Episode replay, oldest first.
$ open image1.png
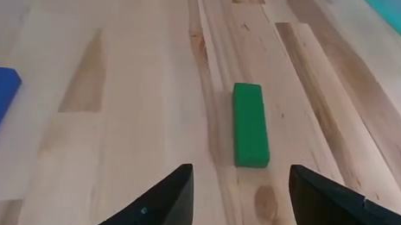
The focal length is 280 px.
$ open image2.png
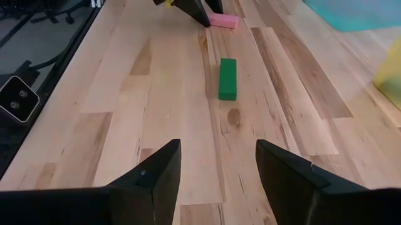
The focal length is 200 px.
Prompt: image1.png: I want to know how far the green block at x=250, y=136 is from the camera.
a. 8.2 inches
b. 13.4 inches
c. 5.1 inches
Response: a. 8.2 inches

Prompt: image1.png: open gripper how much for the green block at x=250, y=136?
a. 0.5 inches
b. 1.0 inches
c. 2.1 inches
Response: b. 1.0 inches

